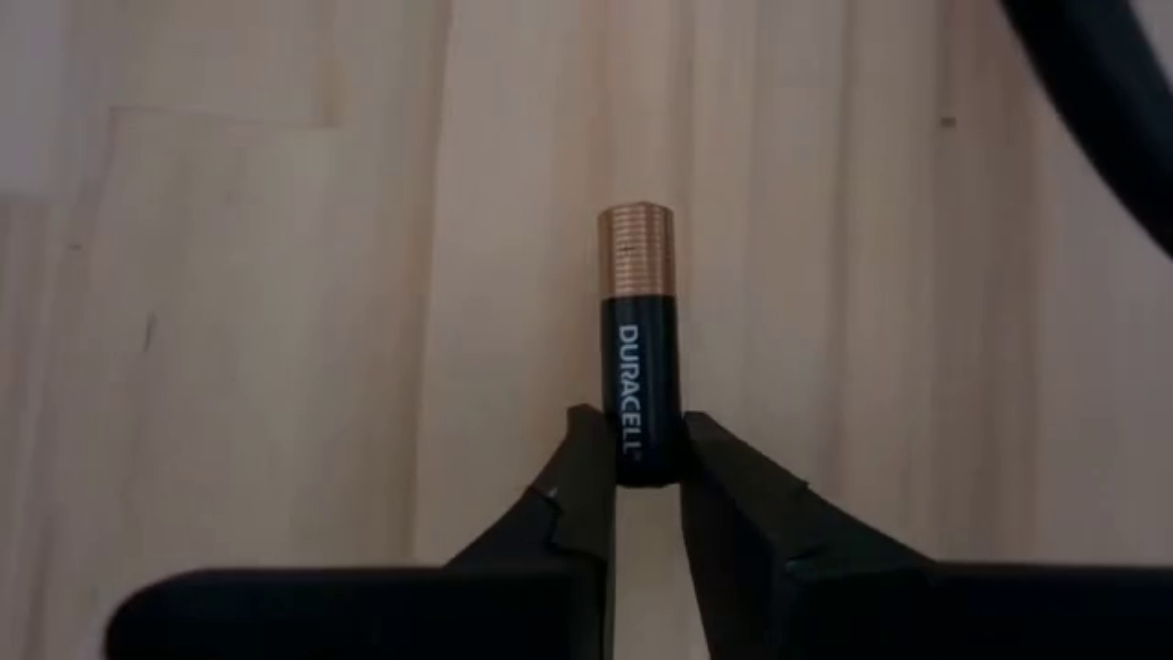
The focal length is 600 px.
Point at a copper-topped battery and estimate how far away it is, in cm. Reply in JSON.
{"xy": [636, 263], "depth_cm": 10.1}
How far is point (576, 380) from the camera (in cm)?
12.4
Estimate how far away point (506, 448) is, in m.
0.121
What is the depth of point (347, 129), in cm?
12.5
